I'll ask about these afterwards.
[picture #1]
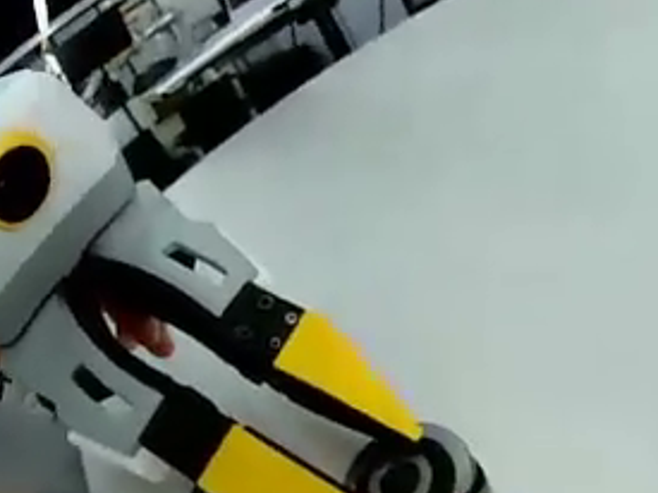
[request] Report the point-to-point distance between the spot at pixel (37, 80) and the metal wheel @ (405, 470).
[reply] 16 cm
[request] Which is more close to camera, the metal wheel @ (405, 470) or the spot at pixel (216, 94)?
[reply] the metal wheel @ (405, 470)
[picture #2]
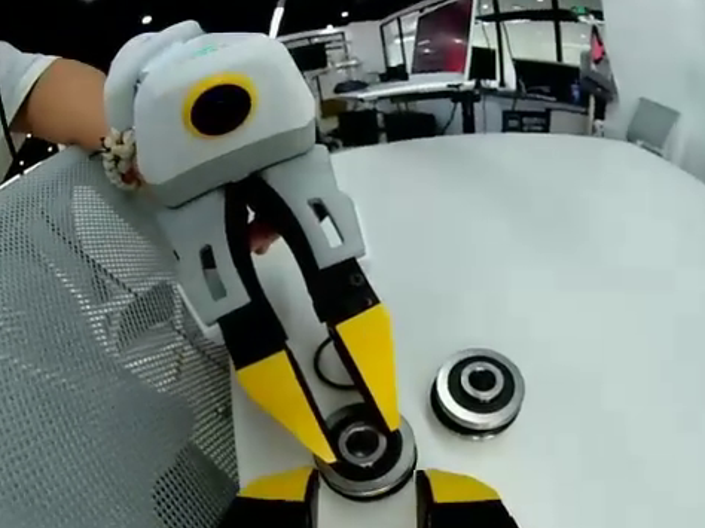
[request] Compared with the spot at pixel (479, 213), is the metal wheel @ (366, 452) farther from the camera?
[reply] no
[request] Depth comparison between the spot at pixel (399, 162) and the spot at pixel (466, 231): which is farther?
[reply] the spot at pixel (399, 162)
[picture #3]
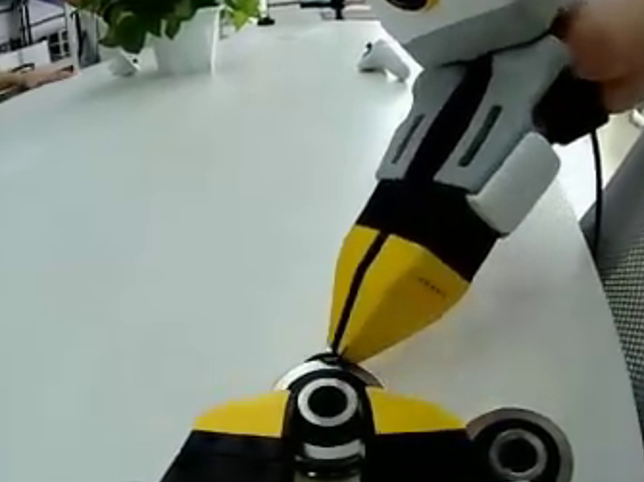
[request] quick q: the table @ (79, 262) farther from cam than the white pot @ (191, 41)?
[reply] no
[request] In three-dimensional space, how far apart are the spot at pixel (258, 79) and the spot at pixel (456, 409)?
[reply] 60 cm
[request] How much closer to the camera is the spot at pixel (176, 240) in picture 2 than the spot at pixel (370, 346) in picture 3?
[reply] 2 cm
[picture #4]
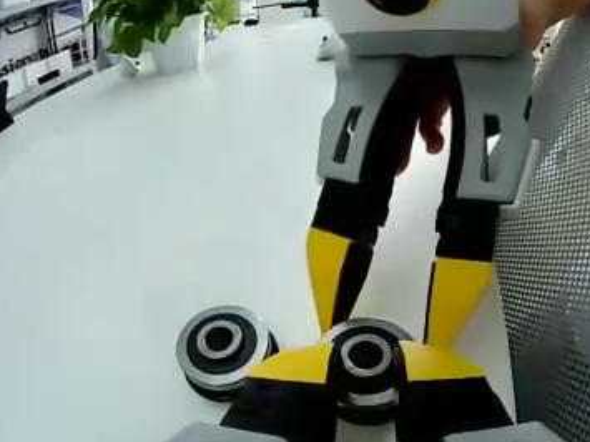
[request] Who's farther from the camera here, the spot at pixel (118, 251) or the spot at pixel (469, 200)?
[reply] the spot at pixel (118, 251)
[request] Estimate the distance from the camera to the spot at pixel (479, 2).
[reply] 9 cm
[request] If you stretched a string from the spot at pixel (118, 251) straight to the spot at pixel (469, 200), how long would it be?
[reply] 23 cm
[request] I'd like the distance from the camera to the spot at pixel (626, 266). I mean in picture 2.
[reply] 20 cm
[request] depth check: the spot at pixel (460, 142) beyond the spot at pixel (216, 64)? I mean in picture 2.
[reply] yes
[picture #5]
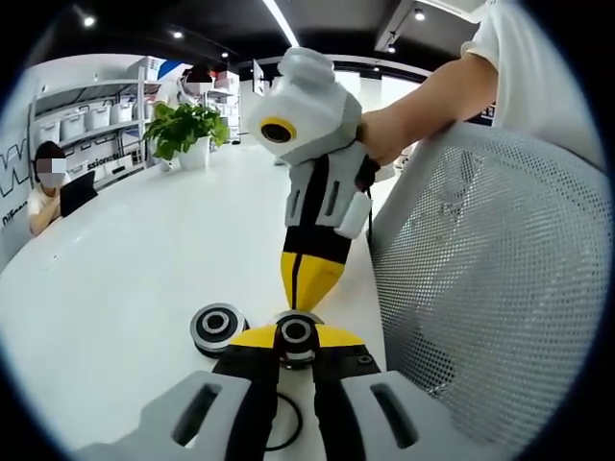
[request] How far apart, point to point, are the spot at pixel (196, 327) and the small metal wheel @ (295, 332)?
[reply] 7 cm
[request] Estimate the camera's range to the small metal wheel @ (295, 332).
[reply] 13 cm
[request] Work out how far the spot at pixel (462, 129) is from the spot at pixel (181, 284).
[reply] 35 cm
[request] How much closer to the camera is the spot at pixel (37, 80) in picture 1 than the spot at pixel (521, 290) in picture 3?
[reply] 6 cm
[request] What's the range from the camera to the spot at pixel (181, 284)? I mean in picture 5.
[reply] 18 cm
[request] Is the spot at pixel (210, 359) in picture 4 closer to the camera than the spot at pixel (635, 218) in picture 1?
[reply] yes
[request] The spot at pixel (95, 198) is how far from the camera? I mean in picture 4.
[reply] 30 cm
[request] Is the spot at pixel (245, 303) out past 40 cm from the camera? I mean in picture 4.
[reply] no
